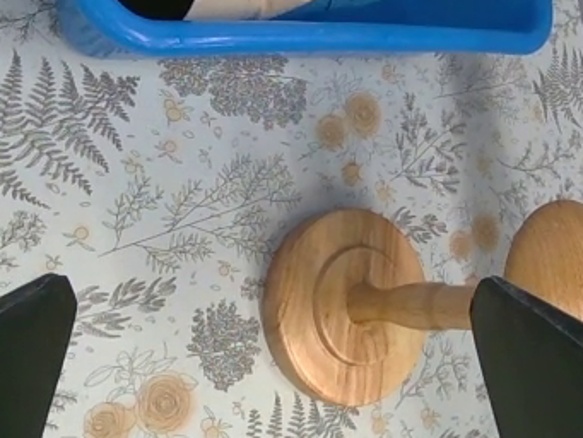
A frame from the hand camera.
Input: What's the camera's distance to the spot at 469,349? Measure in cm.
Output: I'd say 62.6 cm.
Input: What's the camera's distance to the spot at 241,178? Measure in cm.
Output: I'd say 50.1 cm.
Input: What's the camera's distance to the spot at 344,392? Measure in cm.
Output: I'd say 51.0 cm.
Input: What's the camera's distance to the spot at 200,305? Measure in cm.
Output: I'd say 47.2 cm.
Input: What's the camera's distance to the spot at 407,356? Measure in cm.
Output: I'd say 54.8 cm.
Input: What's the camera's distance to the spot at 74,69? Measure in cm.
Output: I'd say 43.4 cm.
